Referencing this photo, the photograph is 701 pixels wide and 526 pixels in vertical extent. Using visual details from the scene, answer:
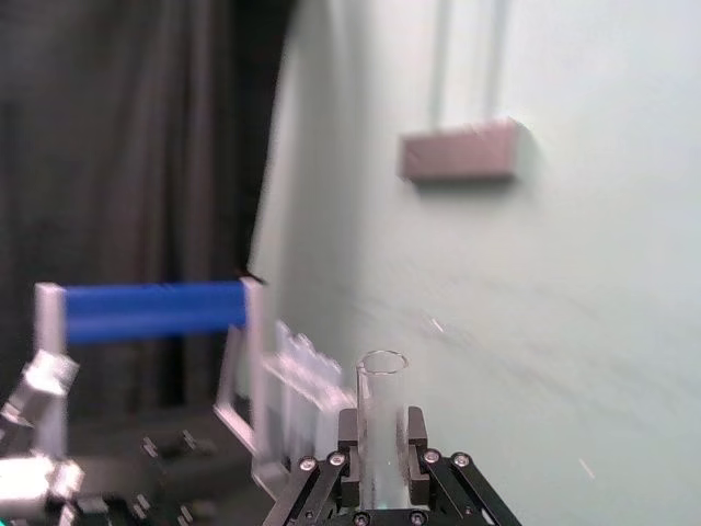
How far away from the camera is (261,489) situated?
26.34 inches

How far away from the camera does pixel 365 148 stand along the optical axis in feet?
3.99

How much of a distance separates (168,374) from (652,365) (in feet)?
3.39

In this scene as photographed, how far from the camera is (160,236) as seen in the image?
1.13 m

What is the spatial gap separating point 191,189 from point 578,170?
0.88m

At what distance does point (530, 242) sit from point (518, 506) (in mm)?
461

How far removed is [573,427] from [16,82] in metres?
1.40

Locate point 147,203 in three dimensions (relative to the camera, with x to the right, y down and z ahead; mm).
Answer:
(-550, -177, 1137)

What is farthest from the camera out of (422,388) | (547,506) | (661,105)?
(422,388)

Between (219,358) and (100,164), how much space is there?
593 mm

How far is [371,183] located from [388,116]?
0.18m

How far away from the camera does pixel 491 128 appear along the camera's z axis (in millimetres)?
831

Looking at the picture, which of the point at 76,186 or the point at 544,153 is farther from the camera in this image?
the point at 76,186

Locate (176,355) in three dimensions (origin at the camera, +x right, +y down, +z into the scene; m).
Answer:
(-0.456, 0.220, 1.100)

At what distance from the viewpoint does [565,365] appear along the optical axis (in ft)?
2.26

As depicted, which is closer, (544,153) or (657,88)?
(657,88)

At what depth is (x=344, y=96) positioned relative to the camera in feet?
4.31

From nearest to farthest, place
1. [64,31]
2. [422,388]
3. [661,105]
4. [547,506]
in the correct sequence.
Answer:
1. [661,105]
2. [547,506]
3. [422,388]
4. [64,31]

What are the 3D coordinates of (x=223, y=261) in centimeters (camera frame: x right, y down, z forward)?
(-32.9, -2.2, 108.5)

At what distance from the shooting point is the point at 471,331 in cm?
85.9

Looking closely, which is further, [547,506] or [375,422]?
[547,506]

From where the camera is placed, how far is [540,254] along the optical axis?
740mm

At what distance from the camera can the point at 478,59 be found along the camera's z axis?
87.8cm
